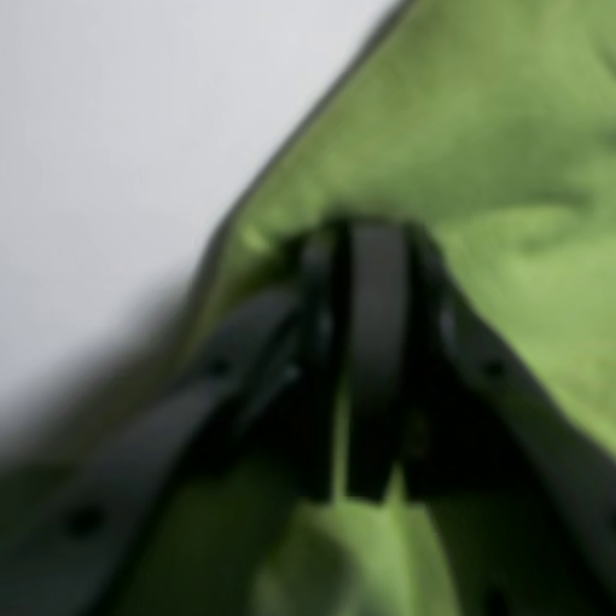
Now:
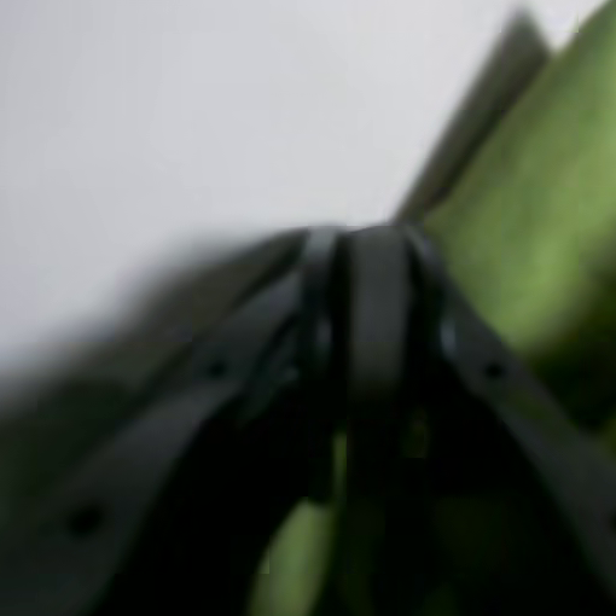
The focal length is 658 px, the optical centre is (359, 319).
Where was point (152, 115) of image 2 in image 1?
out of view
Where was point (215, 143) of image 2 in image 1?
[157, 31]
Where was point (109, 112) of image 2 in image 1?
out of view
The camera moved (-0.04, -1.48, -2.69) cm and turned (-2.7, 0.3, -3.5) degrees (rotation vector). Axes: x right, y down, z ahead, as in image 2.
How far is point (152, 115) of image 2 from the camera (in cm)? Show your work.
Same point in image 1: out of view, so can't triangulate
Depth by eye ≈ 10.9 cm
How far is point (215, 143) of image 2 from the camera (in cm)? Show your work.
Same point in image 1: (157, 31)
Lens distortion: small
Without the rotation = (157, 31) rotated by (2.7, -0.3, 3.5) degrees = (168, -20)
Disparity in y = -20 - 143 = -163 px
Pixels from centre = -20 - 319 = -339 px
Depth = (focal length · move down - pixels from centre · move ahead) / disparity = (658 · (-1.48) - (-339) · (-2.69)) / (-163) = (-973.84 - 911.91) / (-163) = -1885.75 / (-163) = 11.6 cm
